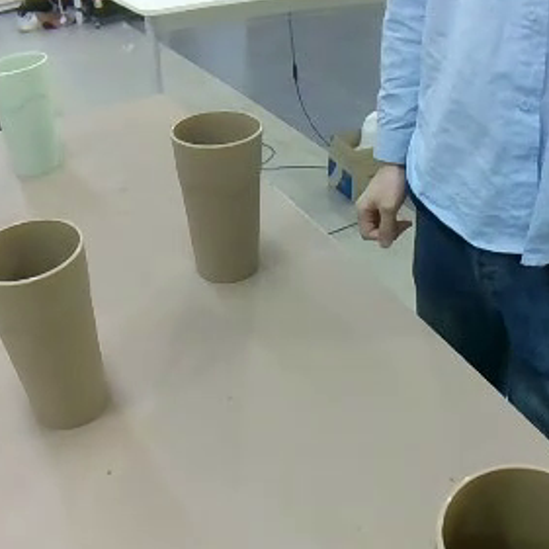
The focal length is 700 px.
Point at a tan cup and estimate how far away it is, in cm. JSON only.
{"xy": [51, 290], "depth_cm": 47.4}
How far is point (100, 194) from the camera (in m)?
0.876
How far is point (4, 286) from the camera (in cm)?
46.0
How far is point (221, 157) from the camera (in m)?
0.612
